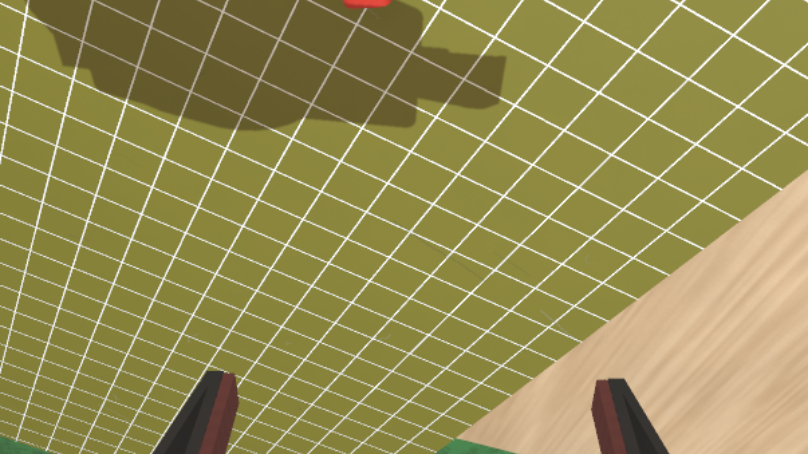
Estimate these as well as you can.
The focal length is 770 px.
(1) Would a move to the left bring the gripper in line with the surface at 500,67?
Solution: No.
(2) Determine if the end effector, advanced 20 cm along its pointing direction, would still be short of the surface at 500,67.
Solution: No.
